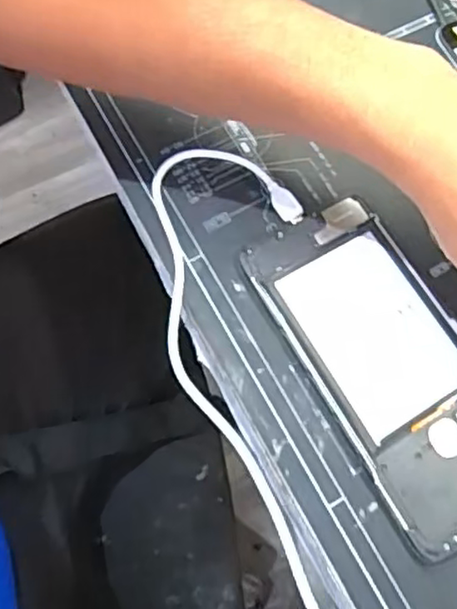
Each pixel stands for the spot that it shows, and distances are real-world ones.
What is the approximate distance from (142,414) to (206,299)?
0.827 feet

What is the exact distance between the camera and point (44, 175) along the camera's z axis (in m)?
1.28

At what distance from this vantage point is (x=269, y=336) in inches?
12.07

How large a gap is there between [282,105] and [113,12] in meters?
0.07

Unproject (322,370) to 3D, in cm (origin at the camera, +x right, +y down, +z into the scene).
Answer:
(4.4, 2.9, 29.8)

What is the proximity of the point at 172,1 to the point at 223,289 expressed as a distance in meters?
0.14

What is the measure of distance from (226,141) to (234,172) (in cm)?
2.2

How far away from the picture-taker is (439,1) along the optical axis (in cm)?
36.1

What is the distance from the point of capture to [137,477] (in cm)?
57.7

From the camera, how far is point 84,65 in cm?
27.0

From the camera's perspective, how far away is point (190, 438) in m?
0.58

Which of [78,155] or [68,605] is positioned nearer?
[68,605]

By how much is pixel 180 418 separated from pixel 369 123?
0.40 m

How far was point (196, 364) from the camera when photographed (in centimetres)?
31.7

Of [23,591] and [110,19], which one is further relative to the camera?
[23,591]

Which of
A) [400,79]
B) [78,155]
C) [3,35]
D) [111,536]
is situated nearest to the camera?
[400,79]

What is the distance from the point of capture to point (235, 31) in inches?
9.40

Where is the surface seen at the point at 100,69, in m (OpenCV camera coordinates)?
(-0.053, -0.098, 0.269)

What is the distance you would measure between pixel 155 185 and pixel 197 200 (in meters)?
0.02

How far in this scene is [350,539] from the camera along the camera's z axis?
0.911ft

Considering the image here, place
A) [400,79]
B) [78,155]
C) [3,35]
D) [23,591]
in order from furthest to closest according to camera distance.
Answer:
1. [78,155]
2. [23,591]
3. [3,35]
4. [400,79]

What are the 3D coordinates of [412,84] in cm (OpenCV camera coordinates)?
(7.1, -8.6, 23.6)

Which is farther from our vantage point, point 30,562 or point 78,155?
point 78,155
